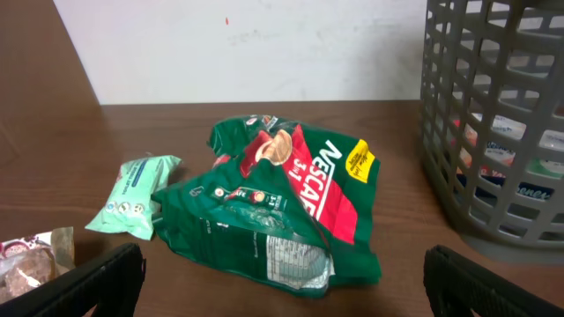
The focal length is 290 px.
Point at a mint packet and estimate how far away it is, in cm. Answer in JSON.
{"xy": [124, 216], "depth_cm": 32.6}
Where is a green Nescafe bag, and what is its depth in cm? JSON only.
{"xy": [267, 219], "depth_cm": 23.3}
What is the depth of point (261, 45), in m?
0.566
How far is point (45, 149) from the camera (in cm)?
52.6
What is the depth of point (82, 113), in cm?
64.3
